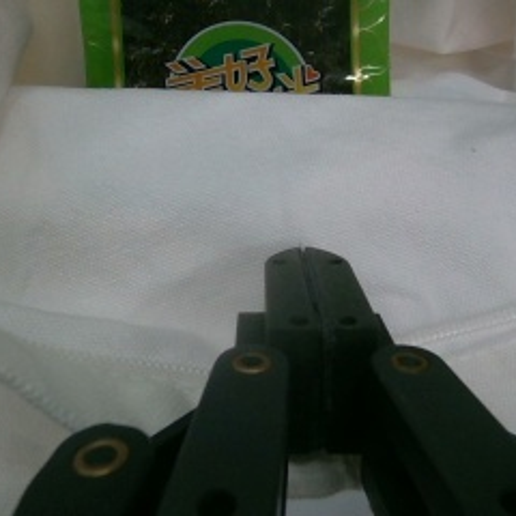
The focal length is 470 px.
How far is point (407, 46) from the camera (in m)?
0.228
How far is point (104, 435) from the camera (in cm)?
6.0
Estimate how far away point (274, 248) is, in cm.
9.9
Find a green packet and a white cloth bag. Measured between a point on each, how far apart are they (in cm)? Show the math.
Green packet: pixel (233, 46), depth ≈ 16.6 cm
White cloth bag: pixel (512, 209), depth ≈ 10.9 cm
Offset in the image plane ≈ 9.4 cm
Depth offset = 16.6 - 10.9 = 5.7 cm
Straight-line distance = √(offset in the image plane² + depth offset²) = √(9.4² + 5.7²) = 11.0 cm
